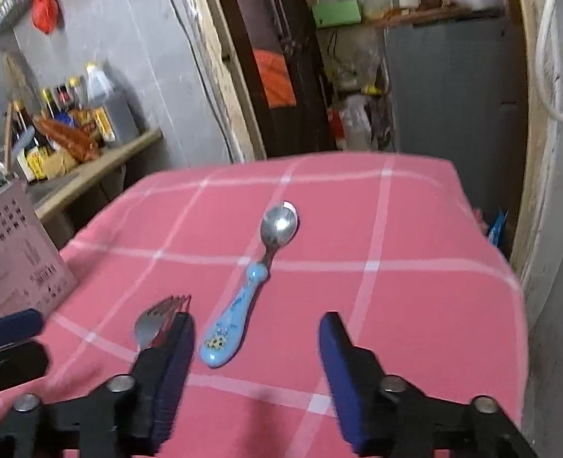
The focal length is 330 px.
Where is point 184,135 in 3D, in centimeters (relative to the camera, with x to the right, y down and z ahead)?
(-25.3, -24.9, 82.1)

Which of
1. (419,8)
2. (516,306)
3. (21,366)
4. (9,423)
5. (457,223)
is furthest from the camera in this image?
(419,8)

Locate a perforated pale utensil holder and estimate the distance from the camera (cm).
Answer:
(5,261), 22.8 cm

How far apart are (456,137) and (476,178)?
169mm

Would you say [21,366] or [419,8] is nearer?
[21,366]

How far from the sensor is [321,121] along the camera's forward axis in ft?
4.911

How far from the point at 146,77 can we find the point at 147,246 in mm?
624

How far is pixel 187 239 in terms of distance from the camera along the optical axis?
0.313 meters

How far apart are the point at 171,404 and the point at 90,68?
0.913 metres

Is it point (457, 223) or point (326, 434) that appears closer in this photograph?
point (326, 434)

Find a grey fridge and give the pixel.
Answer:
(449, 91)

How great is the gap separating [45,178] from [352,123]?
132.7 centimetres

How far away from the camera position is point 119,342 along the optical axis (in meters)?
0.225

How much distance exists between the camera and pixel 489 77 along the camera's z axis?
2.571 ft

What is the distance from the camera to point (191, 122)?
0.792m

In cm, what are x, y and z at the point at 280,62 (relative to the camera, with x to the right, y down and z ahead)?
(1.0, -75.1, 135.4)

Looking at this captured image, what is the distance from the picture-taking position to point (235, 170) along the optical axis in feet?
1.261

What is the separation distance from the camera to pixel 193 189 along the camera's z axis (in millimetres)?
376

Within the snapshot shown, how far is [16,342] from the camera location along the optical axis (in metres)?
0.151
